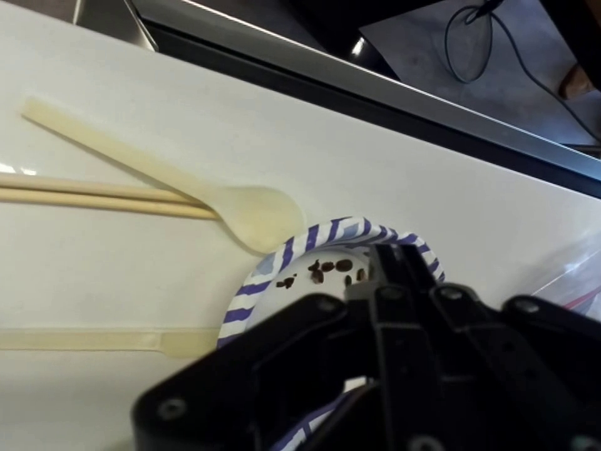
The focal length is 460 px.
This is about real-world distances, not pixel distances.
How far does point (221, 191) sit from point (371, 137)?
9.8cm

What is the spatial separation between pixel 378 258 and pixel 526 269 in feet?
0.834

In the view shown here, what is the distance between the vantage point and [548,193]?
1.144 ft

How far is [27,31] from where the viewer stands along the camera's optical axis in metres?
0.198

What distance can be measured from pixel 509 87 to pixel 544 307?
56.68 inches

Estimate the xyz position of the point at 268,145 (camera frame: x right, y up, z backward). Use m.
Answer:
(-0.017, 0.043, -0.250)

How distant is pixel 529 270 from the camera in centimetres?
35.8

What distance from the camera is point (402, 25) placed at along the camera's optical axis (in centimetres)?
117.0

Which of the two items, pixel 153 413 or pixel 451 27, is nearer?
pixel 153 413

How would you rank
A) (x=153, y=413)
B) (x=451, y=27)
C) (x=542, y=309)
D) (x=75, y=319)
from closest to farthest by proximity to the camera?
(x=153, y=413)
(x=542, y=309)
(x=75, y=319)
(x=451, y=27)

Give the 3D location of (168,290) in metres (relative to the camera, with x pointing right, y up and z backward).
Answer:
(-0.070, -0.035, -0.244)

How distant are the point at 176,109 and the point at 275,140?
0.178ft

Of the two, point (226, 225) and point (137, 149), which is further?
point (226, 225)

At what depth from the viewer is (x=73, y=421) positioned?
0.789ft

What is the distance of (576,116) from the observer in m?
1.499

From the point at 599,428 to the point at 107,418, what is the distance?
9.51 inches

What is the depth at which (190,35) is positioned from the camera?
0.271m

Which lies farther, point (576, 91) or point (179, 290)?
point (576, 91)

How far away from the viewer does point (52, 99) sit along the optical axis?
206 millimetres

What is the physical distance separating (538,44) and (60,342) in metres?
1.546

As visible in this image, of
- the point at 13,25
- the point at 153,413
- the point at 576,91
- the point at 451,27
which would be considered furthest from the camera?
the point at 576,91

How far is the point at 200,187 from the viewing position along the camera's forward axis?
0.767 ft

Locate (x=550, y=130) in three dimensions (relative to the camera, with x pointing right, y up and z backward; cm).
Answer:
(80.4, 30.5, -146.3)
